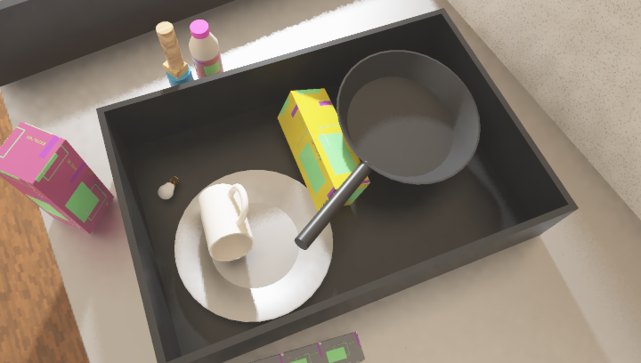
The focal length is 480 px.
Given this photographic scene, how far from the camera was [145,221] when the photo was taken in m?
0.765

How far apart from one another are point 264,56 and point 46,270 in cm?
93.6

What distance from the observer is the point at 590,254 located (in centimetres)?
79.5

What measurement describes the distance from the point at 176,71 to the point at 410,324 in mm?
538

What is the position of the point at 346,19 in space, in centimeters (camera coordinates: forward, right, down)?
(97.9, 5.3, -33.0)

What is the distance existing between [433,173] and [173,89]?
0.432 m

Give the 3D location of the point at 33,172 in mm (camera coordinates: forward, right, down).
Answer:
(595, -360, -12)

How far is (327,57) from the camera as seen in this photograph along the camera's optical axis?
32.26 inches

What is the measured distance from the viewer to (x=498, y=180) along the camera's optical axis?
839 mm

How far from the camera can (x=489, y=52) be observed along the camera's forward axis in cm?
96.1

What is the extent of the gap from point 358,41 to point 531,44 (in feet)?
1.030

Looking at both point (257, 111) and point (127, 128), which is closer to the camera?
point (127, 128)

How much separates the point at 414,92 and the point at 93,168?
0.565 m

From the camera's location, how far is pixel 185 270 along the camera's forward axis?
72.5 centimetres

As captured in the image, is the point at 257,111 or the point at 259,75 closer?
the point at 259,75

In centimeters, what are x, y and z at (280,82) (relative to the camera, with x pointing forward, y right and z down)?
(83.0, -6.9, -17.2)

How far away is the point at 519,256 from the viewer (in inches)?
30.96

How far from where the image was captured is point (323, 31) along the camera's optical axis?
962 millimetres

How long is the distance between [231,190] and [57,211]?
25.3 centimetres

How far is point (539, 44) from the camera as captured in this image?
0.848 m
